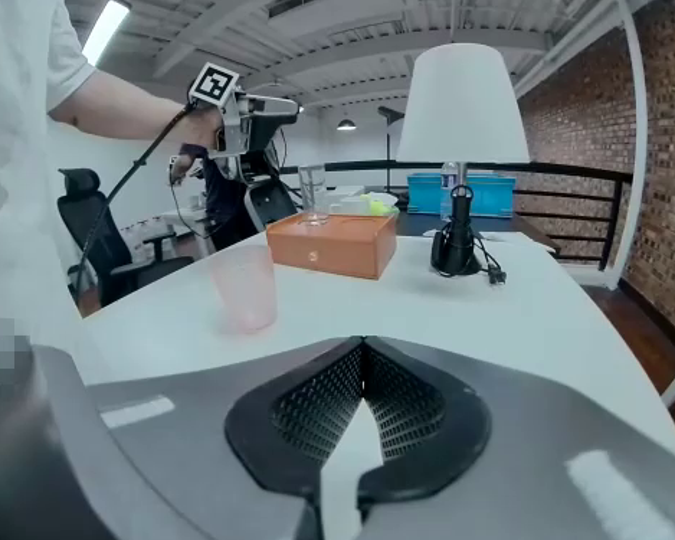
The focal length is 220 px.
The distance from the camera to the lamp @ (x=465, y=111) is 19.1 centimeters.
The distance from the camera to point (x=549, y=108) is 174.4 centimeters.
Along the camera's viewing axis, point (x=179, y=92) is 249.5 centimeters out.
